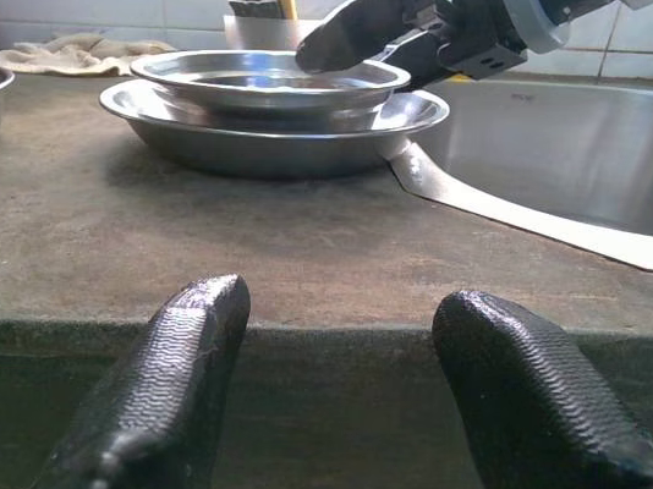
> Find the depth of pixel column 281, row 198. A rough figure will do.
Roughly 9 inches.
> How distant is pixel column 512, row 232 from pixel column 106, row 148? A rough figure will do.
Roughly 8 inches.
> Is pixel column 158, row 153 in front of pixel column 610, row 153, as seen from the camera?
Yes.
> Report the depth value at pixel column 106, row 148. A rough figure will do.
Roughly 11 inches.
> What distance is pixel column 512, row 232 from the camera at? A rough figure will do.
Roughly 8 inches.
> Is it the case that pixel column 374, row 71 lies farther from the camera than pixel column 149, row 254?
Yes.
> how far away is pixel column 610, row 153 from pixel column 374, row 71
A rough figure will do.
Roughly 19 inches.
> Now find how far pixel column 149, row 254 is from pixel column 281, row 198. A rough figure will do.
Roughly 3 inches.
